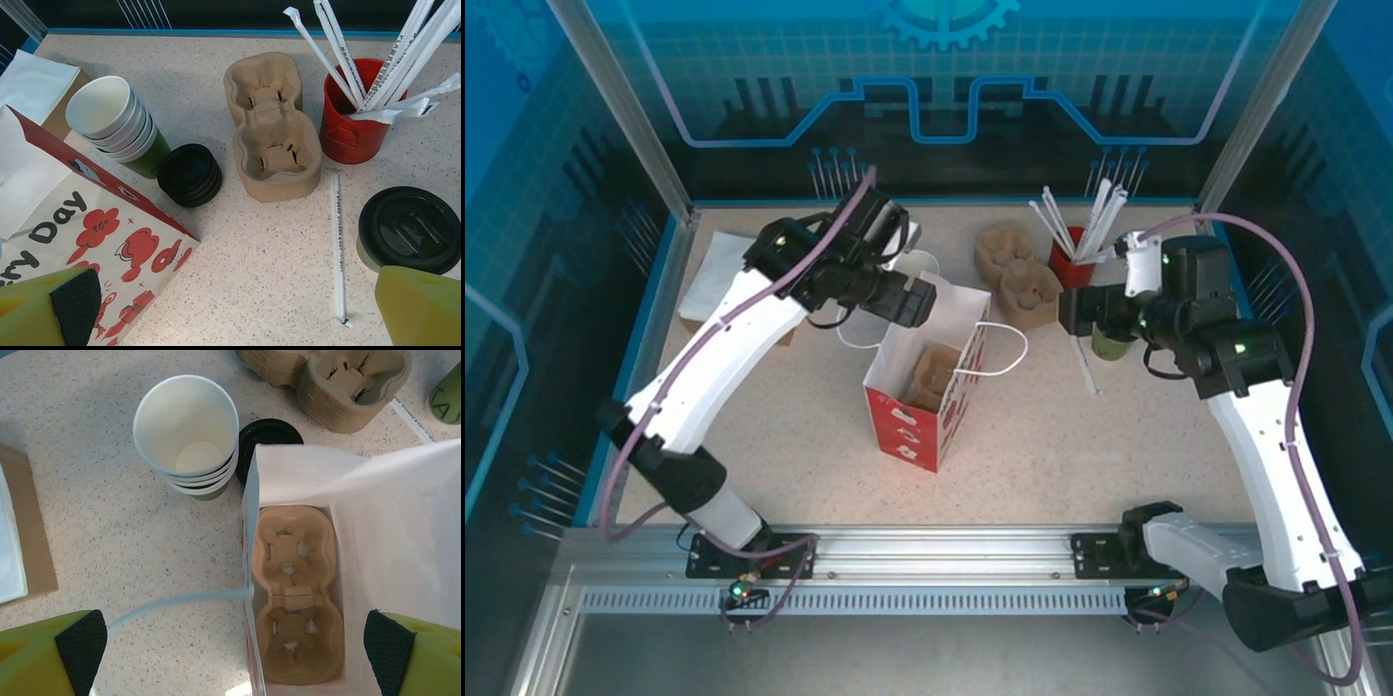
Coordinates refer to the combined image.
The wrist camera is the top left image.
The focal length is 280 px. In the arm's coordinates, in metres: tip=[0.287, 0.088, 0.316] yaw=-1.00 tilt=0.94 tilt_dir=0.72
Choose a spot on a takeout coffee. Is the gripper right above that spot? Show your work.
Takeout coffee: pixel (409, 229)
Going straight down, the gripper lands at: (283, 306)
Gap right in the image ≈ 0.127 m
Gap up in the image ≈ 0.060 m
Image right, in the arm's axes = (cos(yaw), sin(yaw)) = (cos(-1.00), sin(-1.00)) = (0.540, -0.841)
Image up, in the arm's axes = (-sin(yaw), cos(yaw)) = (0.841, 0.540)
Move = gap right * image right + gap up * image up = 0.127 * (0.540, -0.841) + 0.060 * (0.841, 0.540) = (0.119, -0.074) m
New position = tip + move = (0.287, 0.088) + (0.119, -0.074) = (0.406, 0.014) m
Length of the move = sqrt(0.119^2 + (-0.074)^2) = 0.140 m
Lined up (within 0.02 m)? 0.140 >= 0.02, so no
